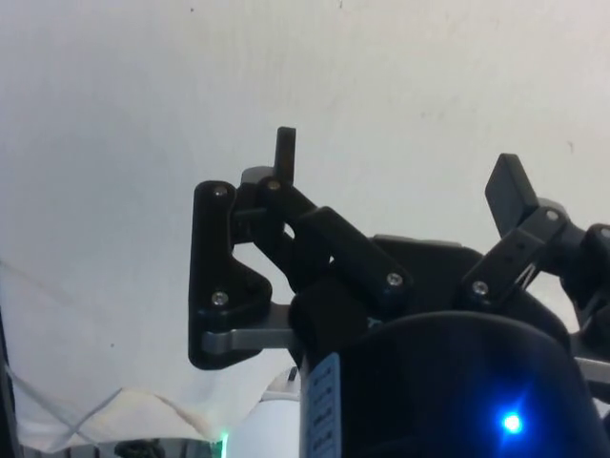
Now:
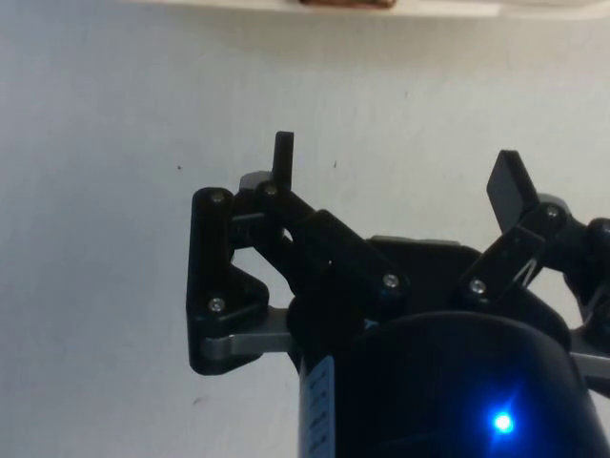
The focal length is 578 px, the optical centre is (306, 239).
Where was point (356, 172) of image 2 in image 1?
[361, 14]
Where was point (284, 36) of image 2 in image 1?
out of view
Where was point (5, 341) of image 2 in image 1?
[45, 180]
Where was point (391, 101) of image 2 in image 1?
out of view
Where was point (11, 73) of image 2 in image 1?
out of view
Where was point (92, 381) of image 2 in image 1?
[126, 217]
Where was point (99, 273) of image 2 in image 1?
[124, 117]
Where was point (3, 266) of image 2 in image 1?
[37, 111]
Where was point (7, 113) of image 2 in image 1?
out of view
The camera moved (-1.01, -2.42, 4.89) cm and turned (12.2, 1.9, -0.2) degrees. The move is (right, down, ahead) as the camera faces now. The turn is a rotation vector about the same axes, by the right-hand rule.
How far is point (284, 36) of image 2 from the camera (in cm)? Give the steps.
Match in image 1: out of view, so can't triangulate
Estimated depth ≈ 39.6 cm
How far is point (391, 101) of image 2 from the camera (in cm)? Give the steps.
Match in image 1: out of view, so can't triangulate
Estimated depth ≈ 41.9 cm
